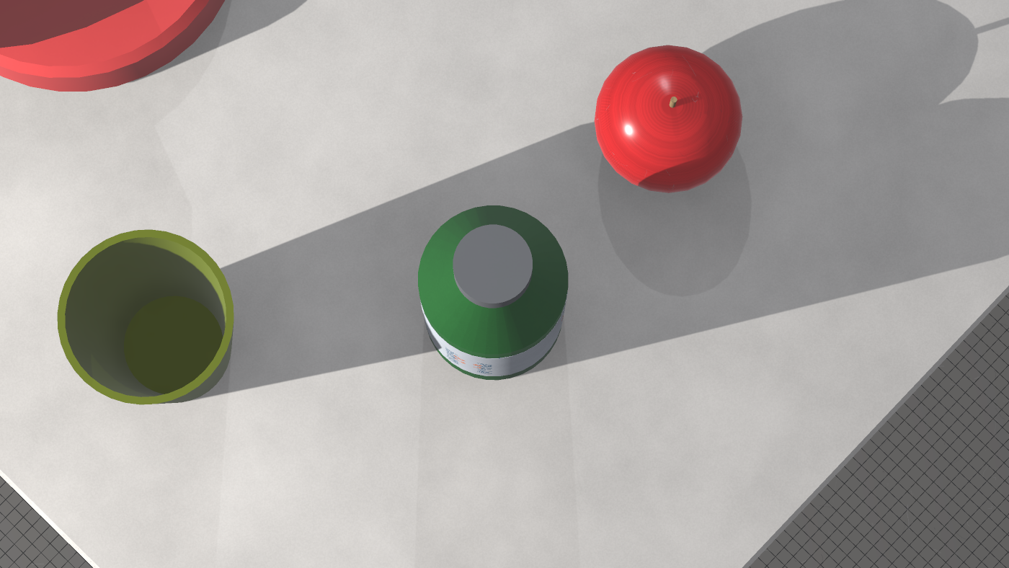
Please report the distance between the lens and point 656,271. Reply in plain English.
Depth: 1.156 metres.

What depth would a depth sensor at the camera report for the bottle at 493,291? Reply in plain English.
I'd estimate 1.021 metres.

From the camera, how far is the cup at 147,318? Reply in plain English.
Roughly 1.149 metres from the viewpoint.

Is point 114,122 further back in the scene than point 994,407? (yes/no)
no

